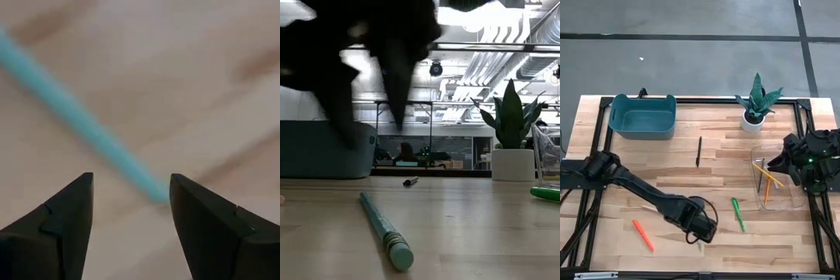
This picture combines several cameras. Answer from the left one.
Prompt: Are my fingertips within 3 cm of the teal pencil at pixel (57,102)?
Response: No.

